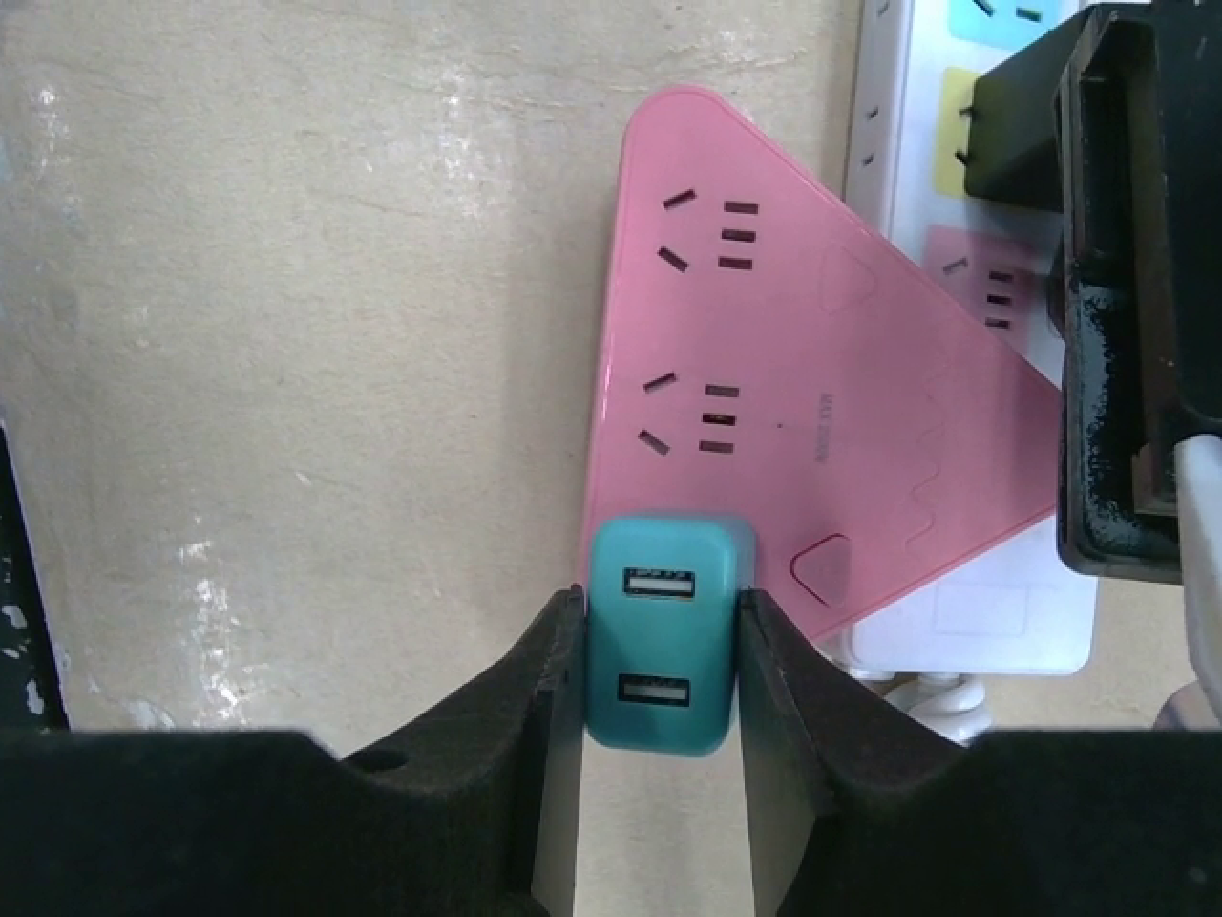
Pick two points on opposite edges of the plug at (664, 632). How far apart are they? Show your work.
Physical size ≈ 3.8 cm
Edges: (654, 751), (676, 513)
Size in the image = √((676 - 654)² + (751 - 513)²) = 239 px
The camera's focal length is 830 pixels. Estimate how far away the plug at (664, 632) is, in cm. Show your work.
Distance = focal length · physical size / size in the image = 830 · 3.8 / 239 = 13.2 cm
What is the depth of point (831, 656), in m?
0.22
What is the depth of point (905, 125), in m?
0.22
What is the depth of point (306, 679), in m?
0.21
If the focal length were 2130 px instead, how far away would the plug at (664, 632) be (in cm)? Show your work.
Distance = focal length · physical size / size in the image = 2130 · 3.8 / 239 = 33.9 cm
